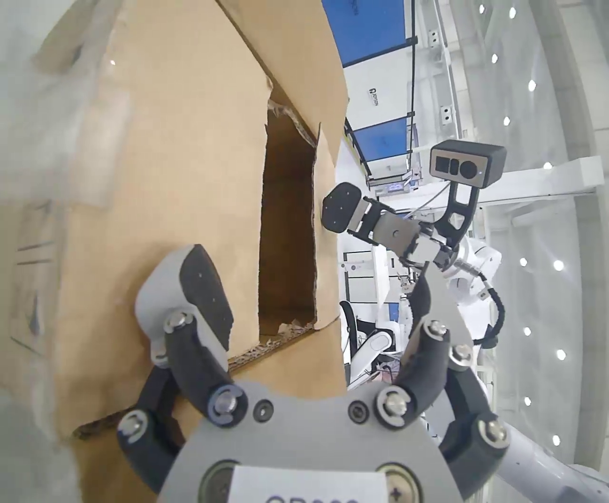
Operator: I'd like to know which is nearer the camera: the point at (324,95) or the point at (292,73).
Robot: The point at (292,73), it seems.
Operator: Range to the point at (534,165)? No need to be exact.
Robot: 19 feet.
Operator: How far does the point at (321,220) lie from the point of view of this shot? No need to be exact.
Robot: Depth: 1 foot.
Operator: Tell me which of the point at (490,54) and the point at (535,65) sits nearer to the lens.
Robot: The point at (535,65), I think.
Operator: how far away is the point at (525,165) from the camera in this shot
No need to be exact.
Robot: The camera is 20 feet from the point at (525,165).
